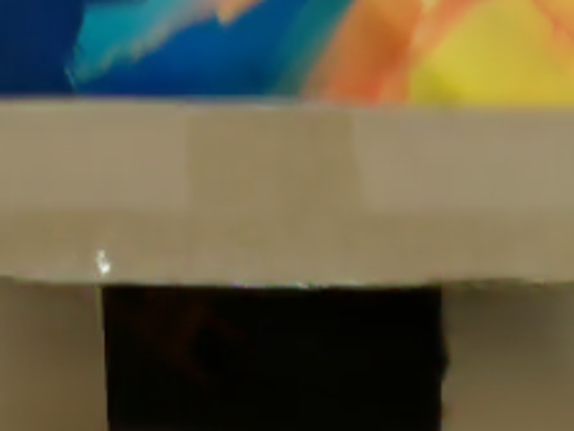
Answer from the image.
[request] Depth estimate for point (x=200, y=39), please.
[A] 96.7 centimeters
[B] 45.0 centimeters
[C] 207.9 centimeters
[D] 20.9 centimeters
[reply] B
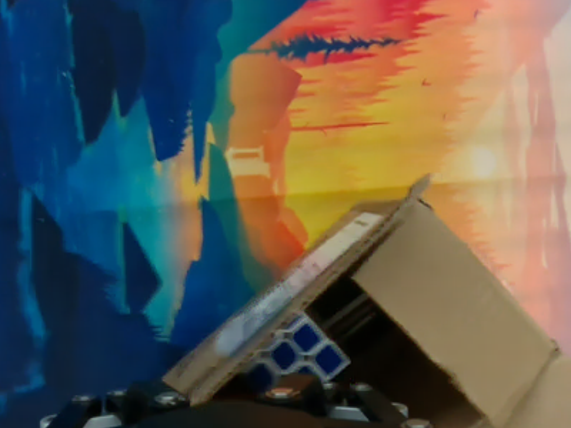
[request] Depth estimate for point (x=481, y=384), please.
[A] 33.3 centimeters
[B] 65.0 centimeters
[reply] A
